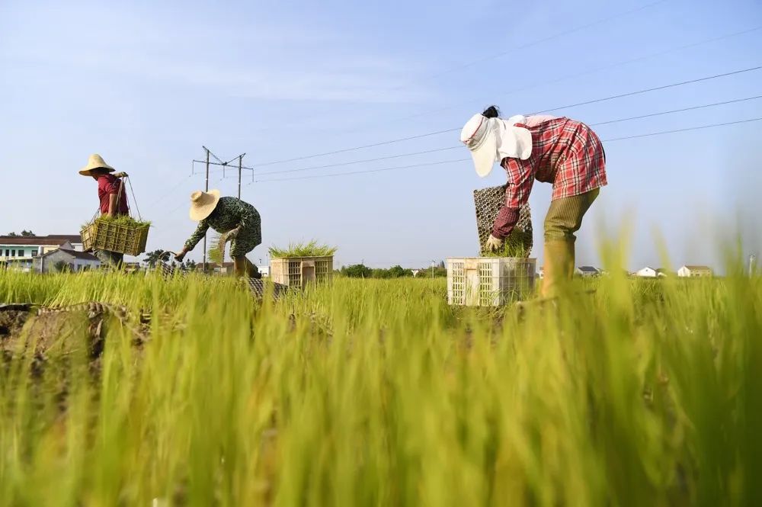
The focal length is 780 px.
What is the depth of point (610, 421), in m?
1.794
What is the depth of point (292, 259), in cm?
626.2
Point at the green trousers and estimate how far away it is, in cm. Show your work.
Location: (562, 239)
Opposite edges: (547, 296), (574, 195)
Size in pixels = √((574 - 547)² + (296 - 195)²) = 105 px
Physical size ≈ 58.4 cm
Depth = focal length · physical size / size in pixels = 780 · 58.4 / 105 = 433.8 cm
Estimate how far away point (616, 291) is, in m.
1.807
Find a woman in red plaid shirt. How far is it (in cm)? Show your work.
Location: (545, 164)
Opposite edges: (494, 106), (573, 271)
Size in pixels = √((573 - 494)² + (271 - 106)²) = 183 px
Physical size ≈ 103.3 cm
Depth = focal length · physical size / size in pixels = 780 · 103.3 / 183 = 440.3 cm
